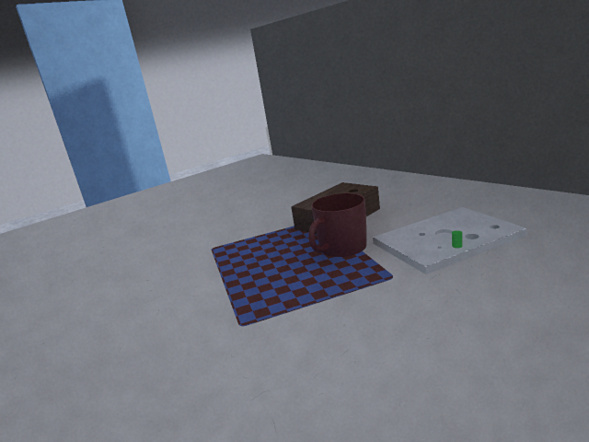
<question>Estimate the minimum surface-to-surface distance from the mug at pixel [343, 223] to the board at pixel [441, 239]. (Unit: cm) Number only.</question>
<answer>1</answer>
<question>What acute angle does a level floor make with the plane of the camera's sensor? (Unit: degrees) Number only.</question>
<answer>69</answer>
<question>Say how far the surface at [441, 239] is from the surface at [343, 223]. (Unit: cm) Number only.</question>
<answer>17</answer>
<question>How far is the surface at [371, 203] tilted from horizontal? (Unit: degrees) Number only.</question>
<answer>90</answer>
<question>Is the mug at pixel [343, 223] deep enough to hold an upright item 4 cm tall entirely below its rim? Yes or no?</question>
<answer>yes</answer>
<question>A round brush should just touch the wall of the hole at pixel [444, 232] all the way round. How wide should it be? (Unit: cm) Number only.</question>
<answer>3</answer>
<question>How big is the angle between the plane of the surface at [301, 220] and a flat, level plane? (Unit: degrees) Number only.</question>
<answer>90</answer>
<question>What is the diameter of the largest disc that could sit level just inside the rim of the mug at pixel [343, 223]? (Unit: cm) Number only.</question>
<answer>9</answer>
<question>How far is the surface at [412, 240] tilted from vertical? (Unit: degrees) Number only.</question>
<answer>90</answer>
